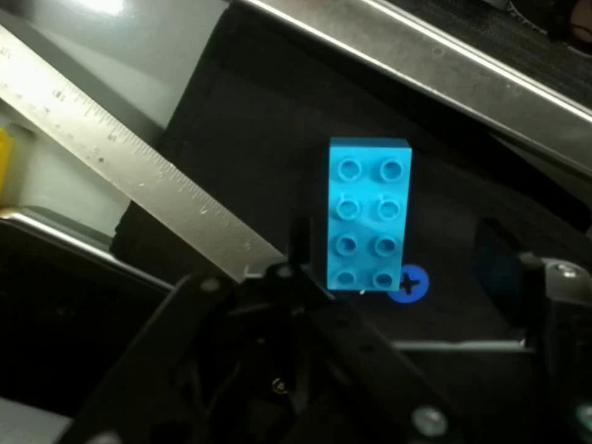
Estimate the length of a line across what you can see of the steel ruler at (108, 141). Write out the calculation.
True size ≈ 2.5 cm
Endpoints: (88, 166), (123, 124)
Size in the image = sqrt((123 - 88)^2 + (166 - 124)^2) = 55 px
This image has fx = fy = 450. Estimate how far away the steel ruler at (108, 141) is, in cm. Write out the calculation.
Depth = focal length * true size / size in the image = 450 * 2.5 / 55 = 20.5 cm
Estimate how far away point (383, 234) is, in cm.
19.9
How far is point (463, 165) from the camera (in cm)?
21.1
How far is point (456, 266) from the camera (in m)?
0.223
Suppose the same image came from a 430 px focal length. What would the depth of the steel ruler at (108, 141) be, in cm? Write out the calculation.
Depth = focal length * true size / size in the image = 430 * 2.5 / 55 = 19.5 cm
